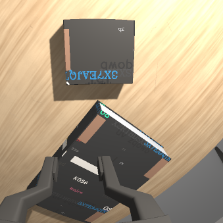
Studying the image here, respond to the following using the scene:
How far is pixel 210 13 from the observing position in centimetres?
22.3

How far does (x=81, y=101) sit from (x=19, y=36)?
12.6 centimetres

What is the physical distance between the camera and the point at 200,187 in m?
1.96

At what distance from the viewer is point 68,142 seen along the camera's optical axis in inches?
9.64

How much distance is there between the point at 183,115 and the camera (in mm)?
290

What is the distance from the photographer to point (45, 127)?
0.25 meters

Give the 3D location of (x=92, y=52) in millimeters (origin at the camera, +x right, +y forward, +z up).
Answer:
(-20, 191, 68)

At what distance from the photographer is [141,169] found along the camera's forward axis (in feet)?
0.91

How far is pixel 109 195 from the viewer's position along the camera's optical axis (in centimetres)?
9.6

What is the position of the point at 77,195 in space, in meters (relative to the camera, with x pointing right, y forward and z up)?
(-0.056, 0.278, -0.148)

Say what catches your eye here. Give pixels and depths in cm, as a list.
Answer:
- book (81, 164): 24.9 cm
- box (99, 51): 19.2 cm

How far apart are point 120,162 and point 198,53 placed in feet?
0.70

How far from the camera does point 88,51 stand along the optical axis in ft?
0.62

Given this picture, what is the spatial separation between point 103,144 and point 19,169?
17.3cm
